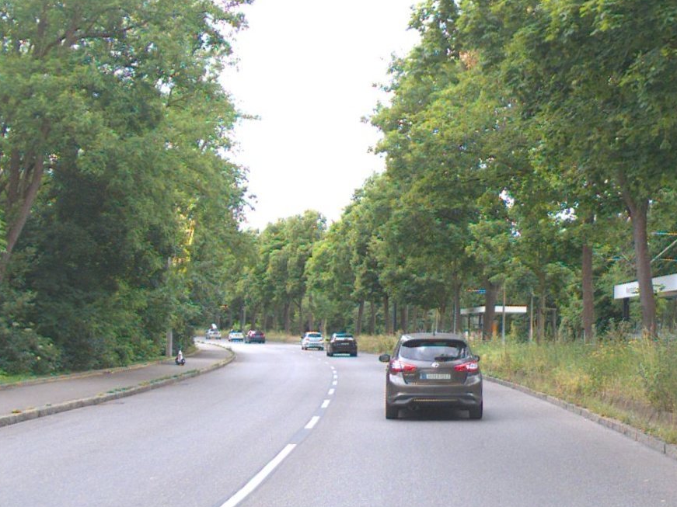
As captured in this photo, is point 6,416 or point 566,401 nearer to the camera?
point 6,416

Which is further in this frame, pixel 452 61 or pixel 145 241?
pixel 145 241

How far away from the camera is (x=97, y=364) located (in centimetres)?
4185

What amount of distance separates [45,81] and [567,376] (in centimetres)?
1650

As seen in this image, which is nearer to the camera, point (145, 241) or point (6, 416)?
point (6, 416)

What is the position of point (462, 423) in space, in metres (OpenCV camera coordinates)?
(2.19, 2.87, 22.05)

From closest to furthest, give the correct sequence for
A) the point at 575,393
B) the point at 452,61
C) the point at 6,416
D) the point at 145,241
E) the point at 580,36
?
the point at 580,36
the point at 452,61
the point at 6,416
the point at 575,393
the point at 145,241

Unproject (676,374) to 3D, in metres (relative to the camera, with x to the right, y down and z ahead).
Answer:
(5.18, 1.76, 18.78)

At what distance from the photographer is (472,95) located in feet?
107

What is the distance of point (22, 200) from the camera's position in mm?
40170

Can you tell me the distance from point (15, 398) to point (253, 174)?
4865 cm

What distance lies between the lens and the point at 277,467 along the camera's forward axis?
14.9 metres

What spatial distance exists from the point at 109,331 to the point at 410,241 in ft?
49.2

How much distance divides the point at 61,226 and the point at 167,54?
5.80m

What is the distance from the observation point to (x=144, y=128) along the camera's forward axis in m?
40.2

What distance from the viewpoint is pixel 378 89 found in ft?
187

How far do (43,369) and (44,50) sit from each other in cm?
864

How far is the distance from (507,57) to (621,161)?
393 cm

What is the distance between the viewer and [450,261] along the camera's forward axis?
5919 centimetres

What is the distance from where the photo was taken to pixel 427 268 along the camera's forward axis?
63.5 m

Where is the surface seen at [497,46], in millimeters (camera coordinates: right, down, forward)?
(2181, -2712, 17227)

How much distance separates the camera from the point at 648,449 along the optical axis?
55.5 feet

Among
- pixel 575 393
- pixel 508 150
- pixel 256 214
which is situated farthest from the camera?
pixel 256 214
